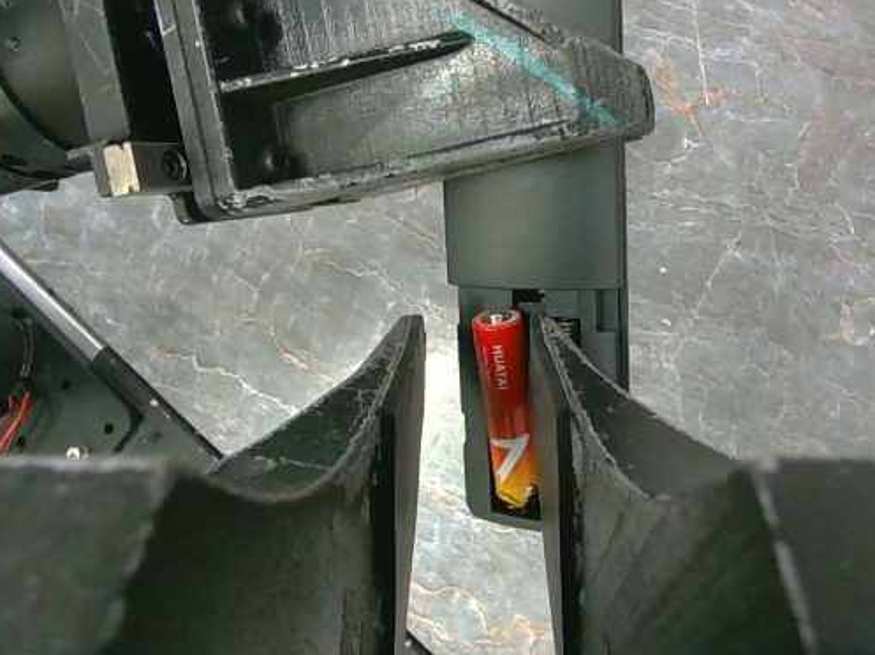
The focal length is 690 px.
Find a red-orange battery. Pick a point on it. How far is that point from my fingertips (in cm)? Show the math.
Where the fingertips would meet: pixel (474, 333), depth ≈ 14.9 cm
Red-orange battery: pixel (497, 328), depth ≈ 13.9 cm
Forward = object depth − fingertip depth = 13.9 − 14.9 = -1.0 cm
Right of the fingertips ≈ 0.5 cm
Down from the fingertips ≈ -0.2 cm
Distance = √(forward² + right² + down²) = √((-1.0)² + 0.5² + (-0.2)²) = 1.1 cm
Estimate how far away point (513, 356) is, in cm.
14.1
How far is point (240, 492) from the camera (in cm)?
4.0
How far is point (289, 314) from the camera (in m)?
0.383
